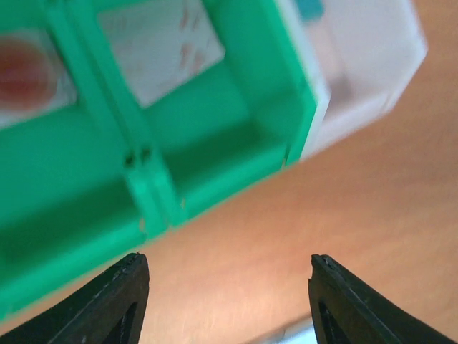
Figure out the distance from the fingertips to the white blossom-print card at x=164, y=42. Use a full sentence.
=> The straight-line distance between the gripper tips and the white blossom-print card at x=164, y=42 is 0.193 m.
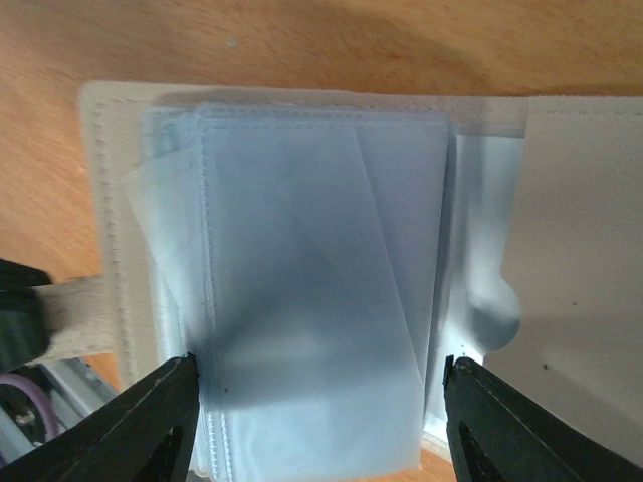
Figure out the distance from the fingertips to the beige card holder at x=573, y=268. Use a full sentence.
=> The straight-line distance between the gripper tips and the beige card holder is 0.065 m.
